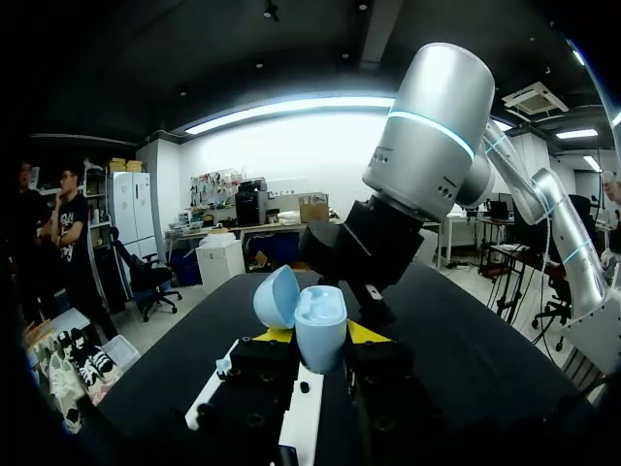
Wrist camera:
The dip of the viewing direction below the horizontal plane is 9°.
